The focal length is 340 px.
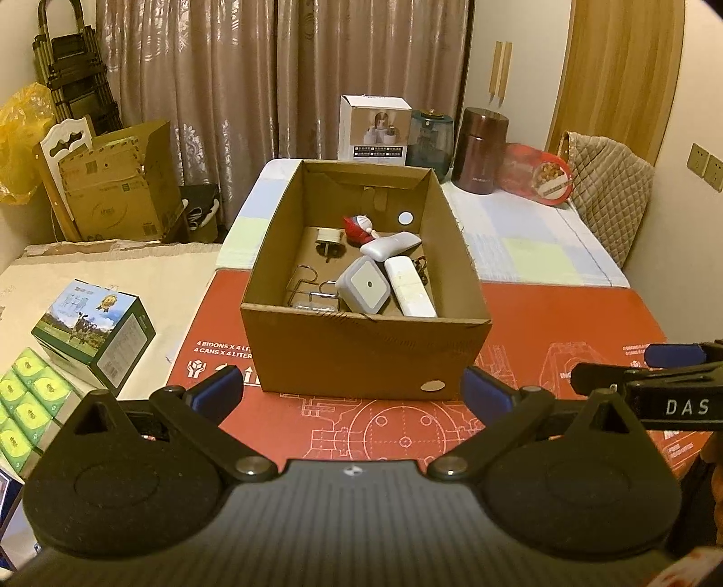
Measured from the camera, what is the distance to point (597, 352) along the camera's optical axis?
1.323 ft

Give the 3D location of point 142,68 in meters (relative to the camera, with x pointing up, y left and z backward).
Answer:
(1.129, 1.093, -1.214)

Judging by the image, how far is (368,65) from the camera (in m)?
1.315

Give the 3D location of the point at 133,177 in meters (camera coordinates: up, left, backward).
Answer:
(0.372, 0.749, -0.925)

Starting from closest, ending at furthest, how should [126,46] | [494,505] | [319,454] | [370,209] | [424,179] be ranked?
[494,505] → [319,454] → [424,179] → [370,209] → [126,46]

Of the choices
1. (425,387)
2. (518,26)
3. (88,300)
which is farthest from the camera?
(518,26)

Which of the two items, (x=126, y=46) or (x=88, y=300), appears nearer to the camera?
(x=88, y=300)

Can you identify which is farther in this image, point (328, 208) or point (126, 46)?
point (126, 46)

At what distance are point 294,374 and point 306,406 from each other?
46mm

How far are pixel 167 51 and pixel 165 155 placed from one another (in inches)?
28.51

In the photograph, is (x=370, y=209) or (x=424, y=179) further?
(x=370, y=209)

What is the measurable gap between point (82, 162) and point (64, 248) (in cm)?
35.8

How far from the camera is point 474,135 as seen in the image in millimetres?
676

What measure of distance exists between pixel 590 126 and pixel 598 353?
0.724 meters

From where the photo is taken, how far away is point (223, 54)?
123.6 centimetres

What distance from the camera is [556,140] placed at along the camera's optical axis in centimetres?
76.4

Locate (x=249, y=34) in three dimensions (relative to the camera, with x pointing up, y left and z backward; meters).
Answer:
(1.183, 0.490, -1.202)

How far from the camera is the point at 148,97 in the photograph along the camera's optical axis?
1.319m

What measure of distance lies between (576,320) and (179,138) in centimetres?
186.2

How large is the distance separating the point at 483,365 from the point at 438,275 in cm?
13.4

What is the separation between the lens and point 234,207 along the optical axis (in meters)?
1.808

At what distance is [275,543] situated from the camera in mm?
40

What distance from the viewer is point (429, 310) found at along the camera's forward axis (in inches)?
16.14
